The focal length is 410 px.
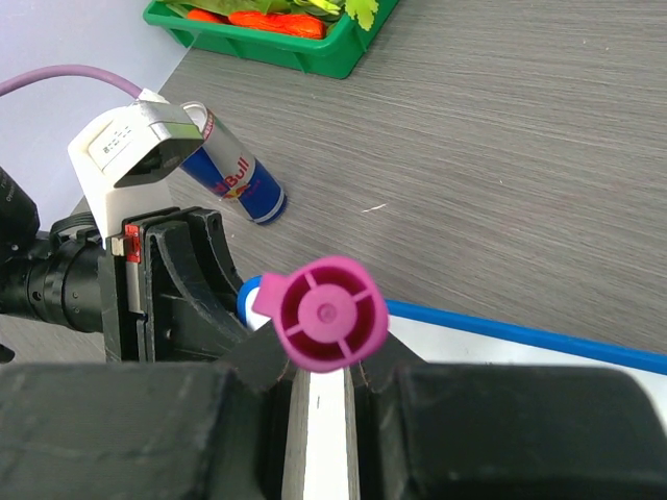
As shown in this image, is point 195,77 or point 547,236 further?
point 195,77

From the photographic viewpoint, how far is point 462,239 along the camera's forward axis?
0.338m

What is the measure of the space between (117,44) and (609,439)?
72.3 cm

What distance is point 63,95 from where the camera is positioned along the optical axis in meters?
0.561

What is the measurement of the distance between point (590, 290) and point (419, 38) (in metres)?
0.313

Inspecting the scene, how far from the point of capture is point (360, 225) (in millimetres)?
381

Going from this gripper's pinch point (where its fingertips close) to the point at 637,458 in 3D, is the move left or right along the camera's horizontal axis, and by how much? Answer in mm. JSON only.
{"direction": "right", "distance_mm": 25}

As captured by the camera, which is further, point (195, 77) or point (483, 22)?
point (195, 77)

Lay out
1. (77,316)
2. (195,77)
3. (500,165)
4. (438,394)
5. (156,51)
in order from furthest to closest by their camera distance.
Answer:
(156,51) → (195,77) → (500,165) → (77,316) → (438,394)

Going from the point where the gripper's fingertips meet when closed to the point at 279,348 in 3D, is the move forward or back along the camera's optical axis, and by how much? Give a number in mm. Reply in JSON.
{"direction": "back", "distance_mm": 60}

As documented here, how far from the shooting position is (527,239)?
31.8 cm

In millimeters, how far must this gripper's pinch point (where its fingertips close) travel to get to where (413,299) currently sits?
199

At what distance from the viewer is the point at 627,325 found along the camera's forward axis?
10.69 inches

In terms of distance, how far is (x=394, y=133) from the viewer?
40.5 cm

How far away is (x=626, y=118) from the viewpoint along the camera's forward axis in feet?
1.060

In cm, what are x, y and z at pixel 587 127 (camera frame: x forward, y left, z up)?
(33.3, -20.8, 10.1)

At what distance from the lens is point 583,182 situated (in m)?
0.317

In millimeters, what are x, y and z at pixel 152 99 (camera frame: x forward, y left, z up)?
(209, 94, 77)

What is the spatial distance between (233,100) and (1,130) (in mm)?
307

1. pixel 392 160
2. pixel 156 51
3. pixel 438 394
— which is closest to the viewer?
pixel 438 394

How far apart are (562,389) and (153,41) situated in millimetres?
739

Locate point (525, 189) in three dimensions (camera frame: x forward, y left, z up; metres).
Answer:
(0.334, -0.157, 0.050)

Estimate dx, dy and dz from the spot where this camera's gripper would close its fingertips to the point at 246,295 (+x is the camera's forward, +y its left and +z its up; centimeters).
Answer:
(7.8, 4.7, -0.7)

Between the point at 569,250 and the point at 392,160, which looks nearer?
the point at 569,250

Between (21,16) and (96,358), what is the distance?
431 mm

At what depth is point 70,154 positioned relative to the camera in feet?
0.639

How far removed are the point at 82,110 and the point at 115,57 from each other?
0.091 m
